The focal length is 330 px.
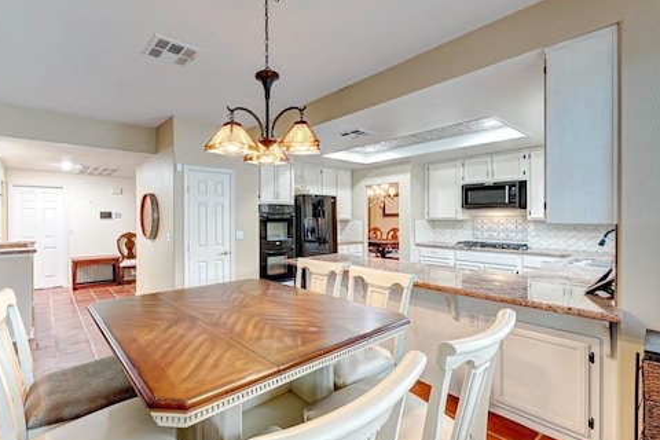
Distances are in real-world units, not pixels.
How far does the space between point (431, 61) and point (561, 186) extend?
48.6 inches

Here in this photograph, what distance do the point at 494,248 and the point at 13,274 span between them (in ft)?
19.4

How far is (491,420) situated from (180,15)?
3.17 metres

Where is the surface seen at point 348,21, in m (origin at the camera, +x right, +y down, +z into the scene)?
(0.10, -1.25, 2.10)

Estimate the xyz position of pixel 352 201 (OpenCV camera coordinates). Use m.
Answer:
(0.36, -0.36, 6.32)

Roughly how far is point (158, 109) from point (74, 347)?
2.67 meters

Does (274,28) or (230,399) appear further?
(274,28)

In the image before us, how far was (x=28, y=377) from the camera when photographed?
4.79 ft

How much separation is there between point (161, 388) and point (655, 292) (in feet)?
7.09

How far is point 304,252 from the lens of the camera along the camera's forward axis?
16.6 ft

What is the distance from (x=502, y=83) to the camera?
2.56m

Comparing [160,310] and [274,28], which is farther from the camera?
[274,28]

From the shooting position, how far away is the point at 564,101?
2.00 metres

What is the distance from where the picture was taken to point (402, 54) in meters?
2.58

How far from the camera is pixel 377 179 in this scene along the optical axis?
598 centimetres

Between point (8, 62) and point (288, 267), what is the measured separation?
3.87 metres

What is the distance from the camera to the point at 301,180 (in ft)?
17.6

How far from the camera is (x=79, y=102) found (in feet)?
10.4

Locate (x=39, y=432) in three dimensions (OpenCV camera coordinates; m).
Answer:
(-1.22, 0.89, 1.25)

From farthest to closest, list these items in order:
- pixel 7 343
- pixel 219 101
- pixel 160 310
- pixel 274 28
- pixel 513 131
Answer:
pixel 513 131
pixel 219 101
pixel 274 28
pixel 160 310
pixel 7 343

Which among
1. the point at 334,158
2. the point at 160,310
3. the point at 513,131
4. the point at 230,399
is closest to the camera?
the point at 230,399

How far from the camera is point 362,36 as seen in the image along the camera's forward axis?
7.51 ft
